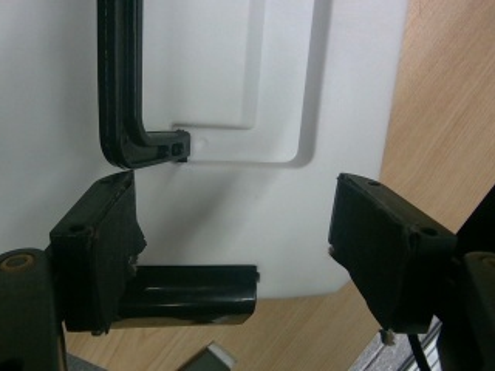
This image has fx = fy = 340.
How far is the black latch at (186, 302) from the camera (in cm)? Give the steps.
True size: about 2.6 cm
Edges: (186, 266), (186, 323)
Size in pixels = 323 - 266 = 57 px
Distance from the camera = focal length * true size / size in pixels = 340 * 2.6 / 57 = 15.5 cm
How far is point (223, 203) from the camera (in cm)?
14.1
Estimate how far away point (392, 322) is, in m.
0.07
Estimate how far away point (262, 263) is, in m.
0.15
